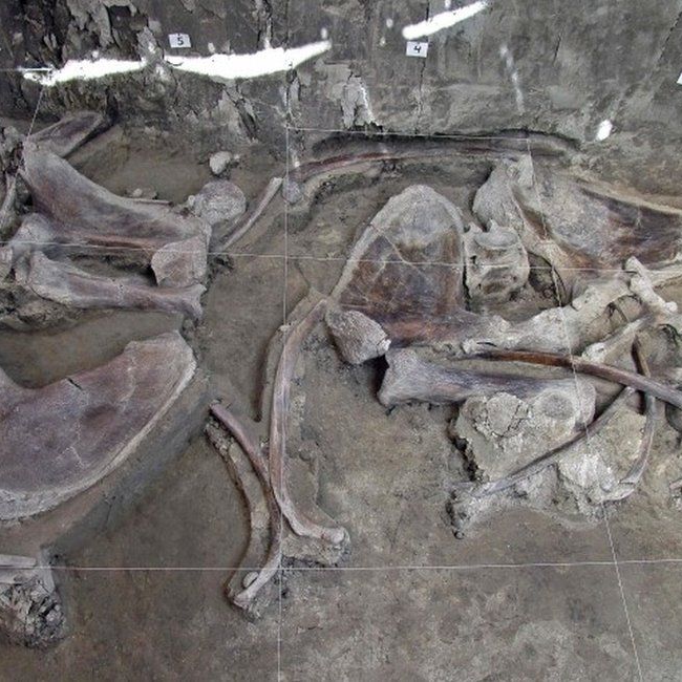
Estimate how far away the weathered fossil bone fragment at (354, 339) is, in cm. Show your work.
Edges: (333, 307), (362, 364)
True size ≈ 33.4 cm
Apparent size = sqrt((362 - 333)^2 + (364 - 307)^2) = 64 px
Focal length ≈ 730 px
Distance = focal length * true size / apparent size = 730 * 33.4 / 64 = 381.0 cm
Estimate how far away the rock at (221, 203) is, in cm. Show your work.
Edges: (189, 205), (247, 205)
True size ≈ 35.5 cm
Apparent size = 247 - 189 = 58 px
Distance = focal length * true size / apparent size = 730 * 35.5 / 58 = 446.8 cm
